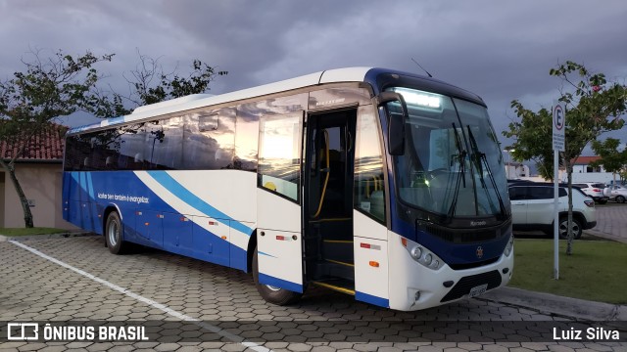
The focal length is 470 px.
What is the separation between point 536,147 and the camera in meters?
10.7

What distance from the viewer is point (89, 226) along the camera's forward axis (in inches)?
482

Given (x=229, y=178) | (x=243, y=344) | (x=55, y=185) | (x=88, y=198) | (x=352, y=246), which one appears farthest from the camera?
(x=55, y=185)

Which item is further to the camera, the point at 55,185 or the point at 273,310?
the point at 55,185

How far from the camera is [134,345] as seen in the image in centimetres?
502

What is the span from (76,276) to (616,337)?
8343 mm

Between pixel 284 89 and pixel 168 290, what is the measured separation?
12.1 ft

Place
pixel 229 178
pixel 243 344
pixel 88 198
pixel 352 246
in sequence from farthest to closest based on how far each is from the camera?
pixel 88 198
pixel 229 178
pixel 352 246
pixel 243 344

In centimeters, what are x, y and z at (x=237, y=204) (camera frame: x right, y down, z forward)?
(-114, 43, 708)

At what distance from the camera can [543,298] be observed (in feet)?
21.1

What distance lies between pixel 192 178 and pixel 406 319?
430 cm

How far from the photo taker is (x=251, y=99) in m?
7.10

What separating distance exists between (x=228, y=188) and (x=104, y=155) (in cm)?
560

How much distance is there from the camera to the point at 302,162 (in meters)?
5.99

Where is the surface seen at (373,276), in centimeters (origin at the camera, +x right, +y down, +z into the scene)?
(66, 110, 517)

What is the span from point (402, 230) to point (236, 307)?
2835 millimetres

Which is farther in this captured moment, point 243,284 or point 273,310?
point 243,284

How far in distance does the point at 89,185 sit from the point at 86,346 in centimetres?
795

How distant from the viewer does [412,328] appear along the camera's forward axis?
563 cm

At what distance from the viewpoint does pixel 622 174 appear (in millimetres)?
56156

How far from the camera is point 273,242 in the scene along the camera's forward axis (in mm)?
6301

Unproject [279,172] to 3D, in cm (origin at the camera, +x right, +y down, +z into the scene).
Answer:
(-45, -5, 629)
